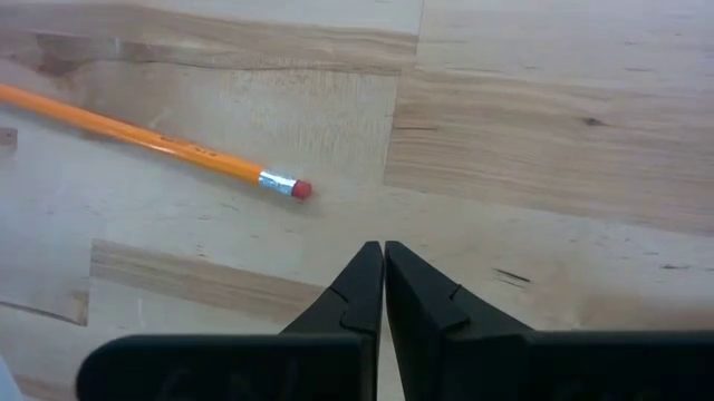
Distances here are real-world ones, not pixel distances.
Tell me the distance between the point at (375, 81) and the point at (423, 194). 46 mm
please estimate depth for the point at (375, 81) 135 mm
Compute the depth difference, the point at (48, 139) minus the point at (379, 35). 31 mm
Check: the point at (388, 222) nearer than 300 mm to camera? Yes
What's the distance from my viewpoint to the point at (427, 74)? 131 mm
i need the depth for the point at (330, 74) 138 mm
Can you tell how far the point at (423, 194) is from the camera? 135 mm
Say how far the point at (388, 222) is from the point at (330, 74). 61 mm
